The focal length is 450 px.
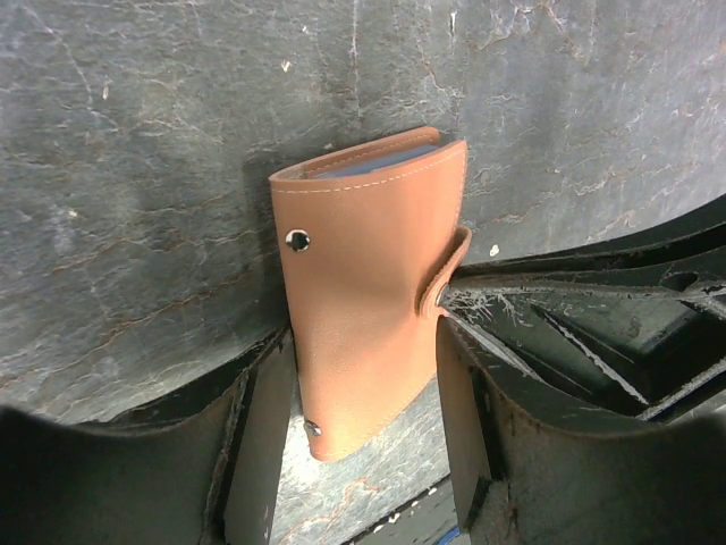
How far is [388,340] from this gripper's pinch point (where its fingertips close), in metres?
0.010

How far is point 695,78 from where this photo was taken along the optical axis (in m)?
0.301

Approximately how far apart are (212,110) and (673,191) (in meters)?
0.376

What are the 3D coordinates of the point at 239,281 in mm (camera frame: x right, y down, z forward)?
(-39, 2, 132)

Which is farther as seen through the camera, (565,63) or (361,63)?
(565,63)

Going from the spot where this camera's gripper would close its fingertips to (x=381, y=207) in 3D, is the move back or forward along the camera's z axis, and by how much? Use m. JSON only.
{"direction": "back", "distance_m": 0.023}

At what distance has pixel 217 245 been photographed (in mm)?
123

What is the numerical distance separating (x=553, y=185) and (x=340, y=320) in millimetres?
150

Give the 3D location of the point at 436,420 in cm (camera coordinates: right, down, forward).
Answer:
(3.6, 8.0, 24.1)

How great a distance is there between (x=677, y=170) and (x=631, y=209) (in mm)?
76

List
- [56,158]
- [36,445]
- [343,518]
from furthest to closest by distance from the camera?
[343,518] → [56,158] → [36,445]

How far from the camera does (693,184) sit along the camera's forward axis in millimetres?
384

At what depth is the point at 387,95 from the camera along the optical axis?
142mm

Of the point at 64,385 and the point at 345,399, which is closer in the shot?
the point at 64,385

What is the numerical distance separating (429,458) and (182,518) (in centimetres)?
21.0

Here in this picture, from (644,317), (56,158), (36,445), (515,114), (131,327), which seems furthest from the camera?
(515,114)

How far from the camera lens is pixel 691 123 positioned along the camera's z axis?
0.325 m

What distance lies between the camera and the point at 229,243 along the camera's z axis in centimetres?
12.5

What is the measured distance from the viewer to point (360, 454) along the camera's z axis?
206 millimetres

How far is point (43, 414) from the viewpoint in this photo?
110 mm

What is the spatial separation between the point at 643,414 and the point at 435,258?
0.087m

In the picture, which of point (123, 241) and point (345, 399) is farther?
point (345, 399)

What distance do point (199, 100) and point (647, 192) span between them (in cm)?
32.2

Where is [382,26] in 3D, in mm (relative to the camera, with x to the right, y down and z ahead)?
(4, -73, 131)

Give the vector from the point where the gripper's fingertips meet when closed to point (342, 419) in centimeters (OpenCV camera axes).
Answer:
(-0.8, 3.2, 0.8)

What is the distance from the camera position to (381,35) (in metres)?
0.132

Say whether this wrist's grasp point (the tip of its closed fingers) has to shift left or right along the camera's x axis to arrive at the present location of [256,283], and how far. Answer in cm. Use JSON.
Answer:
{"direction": "left", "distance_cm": 3.3}
